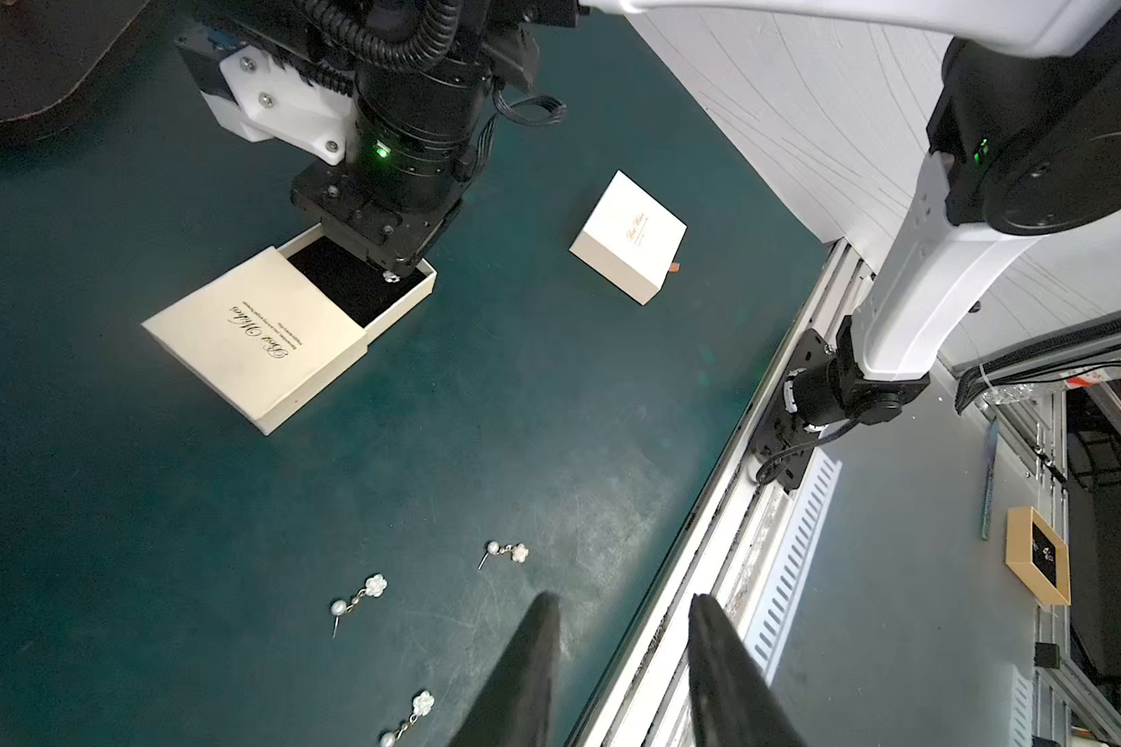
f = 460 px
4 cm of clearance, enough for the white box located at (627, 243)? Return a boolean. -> False
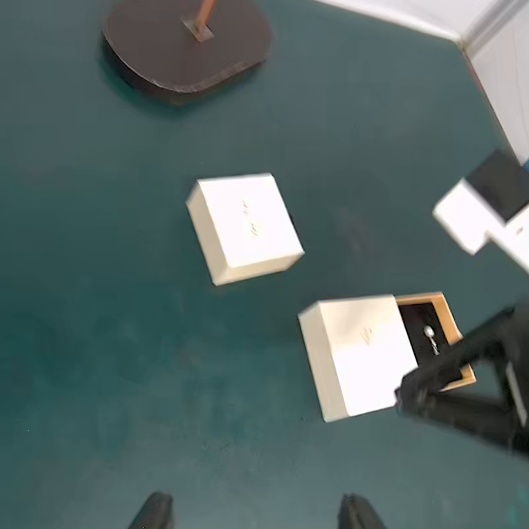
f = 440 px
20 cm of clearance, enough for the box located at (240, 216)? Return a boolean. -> True
